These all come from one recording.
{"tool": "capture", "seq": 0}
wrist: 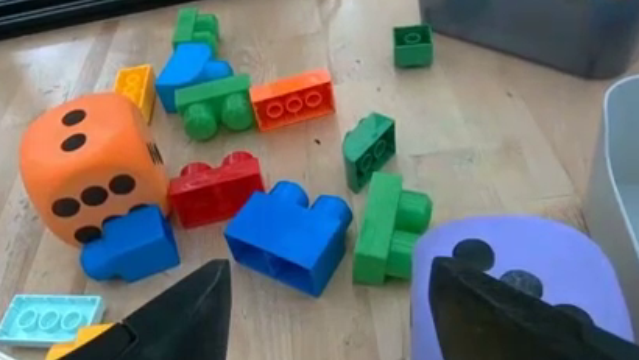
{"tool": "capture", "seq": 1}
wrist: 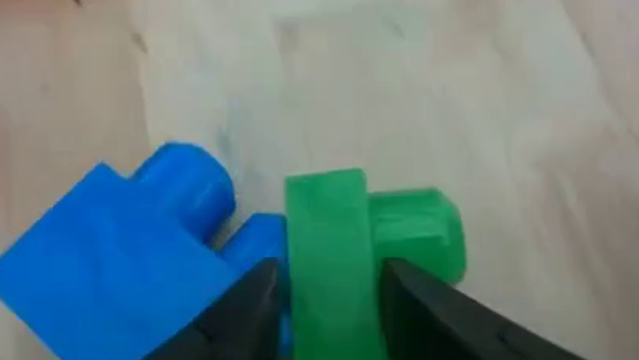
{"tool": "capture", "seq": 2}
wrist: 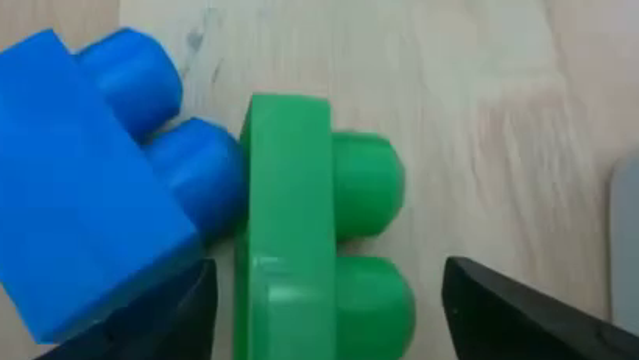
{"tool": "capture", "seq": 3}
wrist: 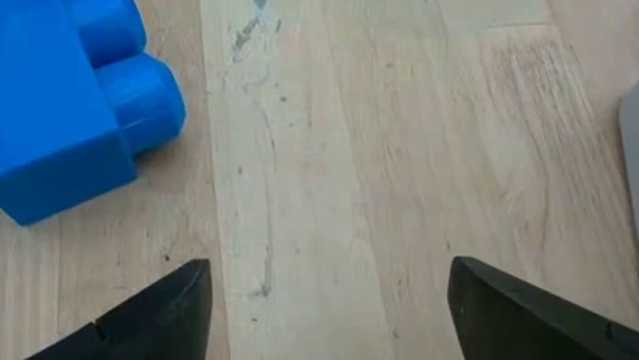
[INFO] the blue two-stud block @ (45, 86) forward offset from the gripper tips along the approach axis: 4.0cm
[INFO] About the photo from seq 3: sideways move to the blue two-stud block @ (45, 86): Left by 7.4cm
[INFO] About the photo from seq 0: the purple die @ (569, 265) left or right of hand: Right
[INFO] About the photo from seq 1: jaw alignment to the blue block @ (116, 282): Left by 4.6cm, then down by 0.2cm
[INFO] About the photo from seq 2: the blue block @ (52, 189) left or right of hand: Left
